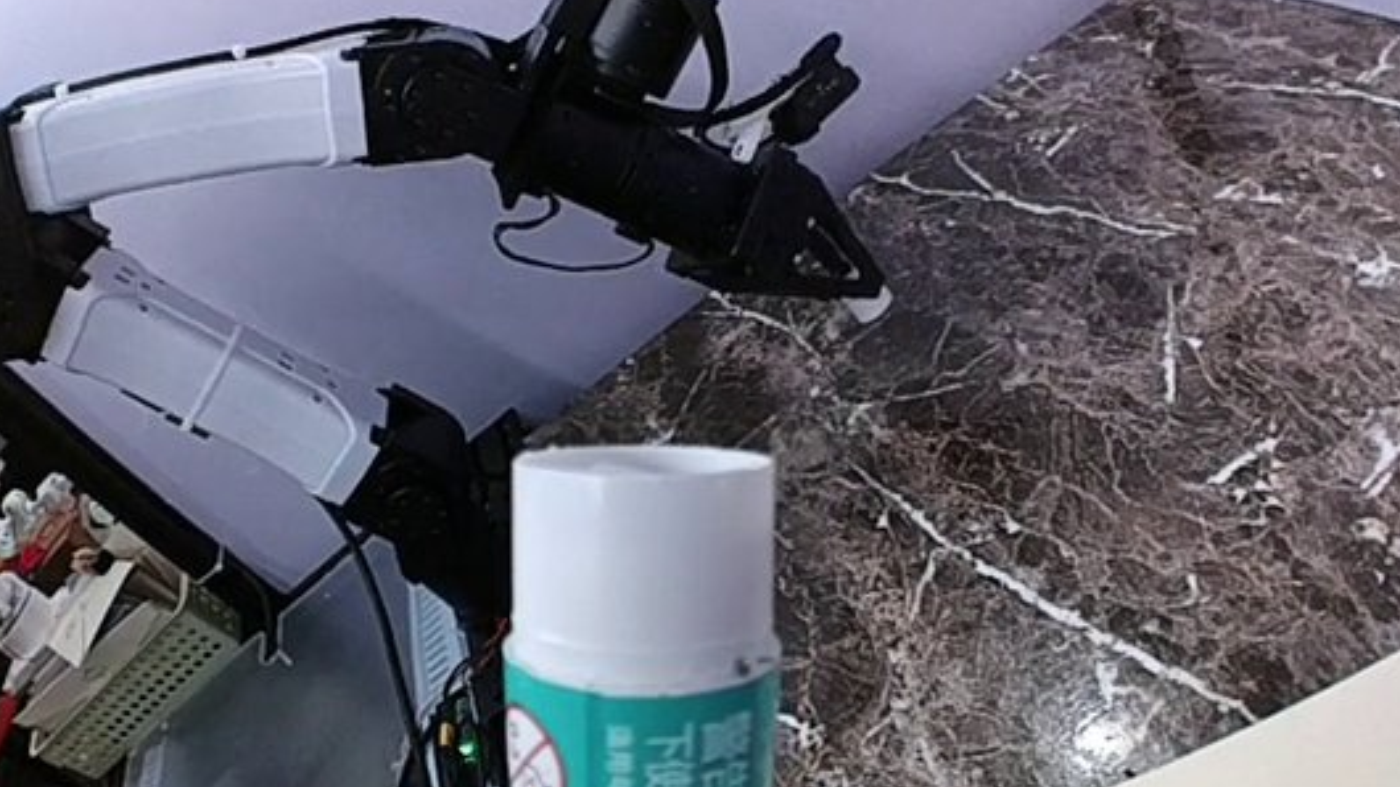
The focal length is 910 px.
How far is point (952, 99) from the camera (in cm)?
69.0
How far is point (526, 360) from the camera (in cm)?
73.0
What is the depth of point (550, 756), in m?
0.067
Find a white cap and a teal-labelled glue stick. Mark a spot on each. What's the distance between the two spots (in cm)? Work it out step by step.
White cap: at (643, 545), depth ≈ 6.4 cm
Teal-labelled glue stick: at (643, 650), depth ≈ 6.4 cm
Gap across the image ≈ 0.8 cm
Depth gap = 6.4 − 6.4 = 0.0 cm
Total distance = √(gap across the image² + depth gap²) = √(0.8² + 0.0²) = 0.8 cm
